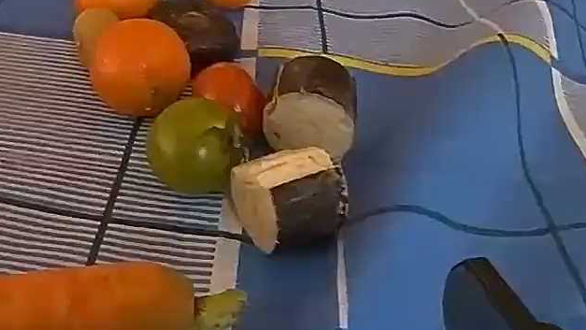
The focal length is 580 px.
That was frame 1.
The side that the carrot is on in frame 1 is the left.
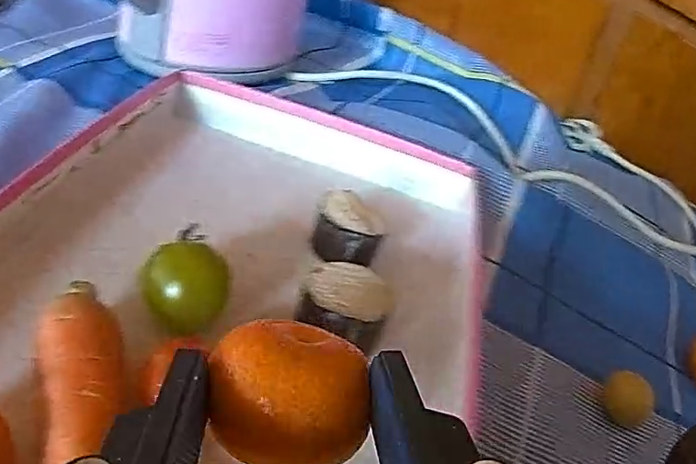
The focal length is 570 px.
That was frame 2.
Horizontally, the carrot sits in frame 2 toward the left.
